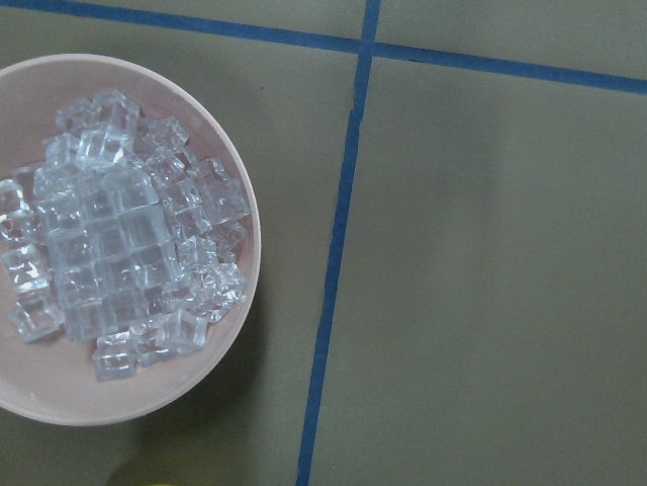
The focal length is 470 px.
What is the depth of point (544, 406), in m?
0.35
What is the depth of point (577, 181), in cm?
34.1
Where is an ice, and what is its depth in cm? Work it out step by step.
Position in the image: (113, 356)
Endpoints: (92, 360), (135, 352)
Apparent size = √((135 - 92)² + (360 - 352)²) = 44 px
Actual size ≈ 2.7 cm
Depth = focal length · actual size / apparent size = 470 · 2.7 / 44 = 28.8 cm
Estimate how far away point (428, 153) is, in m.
0.34
